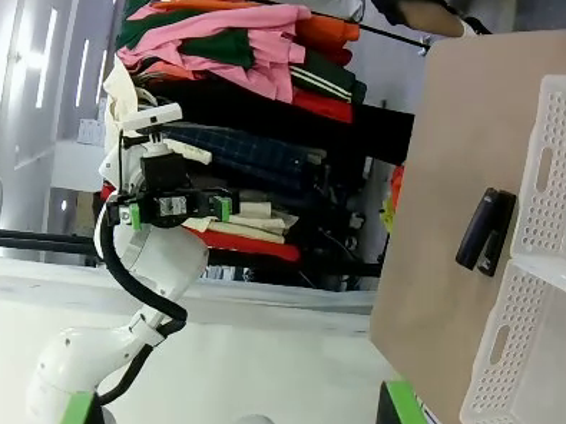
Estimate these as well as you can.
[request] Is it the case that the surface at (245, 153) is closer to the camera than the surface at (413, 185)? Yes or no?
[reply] No.
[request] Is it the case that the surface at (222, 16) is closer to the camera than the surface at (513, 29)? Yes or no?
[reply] Yes.
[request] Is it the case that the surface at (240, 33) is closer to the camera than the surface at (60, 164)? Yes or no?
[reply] Yes.
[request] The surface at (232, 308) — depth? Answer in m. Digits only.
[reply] 2.06
